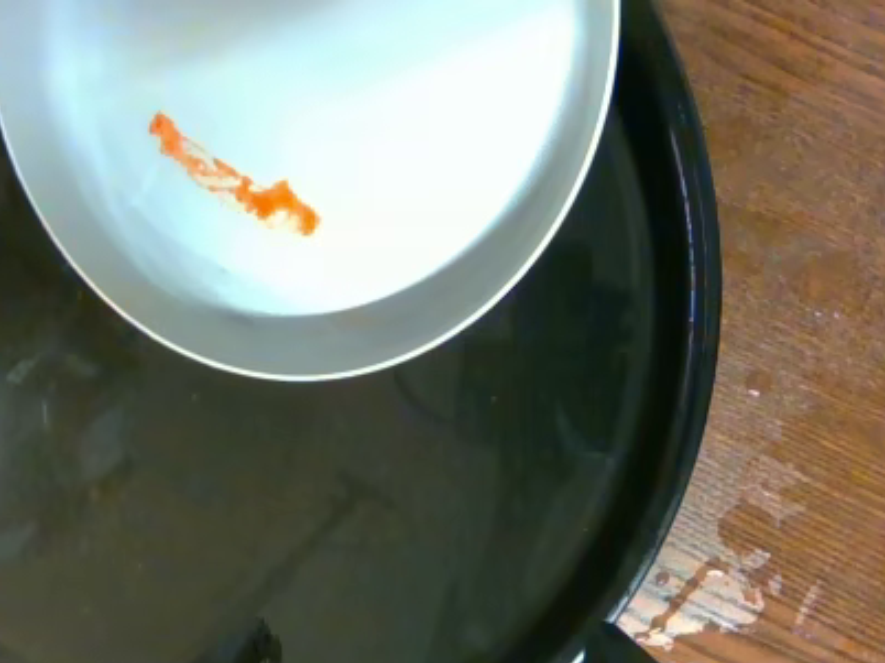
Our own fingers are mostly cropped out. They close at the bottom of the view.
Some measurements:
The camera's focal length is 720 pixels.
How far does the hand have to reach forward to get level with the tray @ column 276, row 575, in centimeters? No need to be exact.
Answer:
Approx. 14 centimeters.
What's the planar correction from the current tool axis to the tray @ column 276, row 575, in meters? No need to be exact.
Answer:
It's 0.05 meters left and 0.10 meters down.
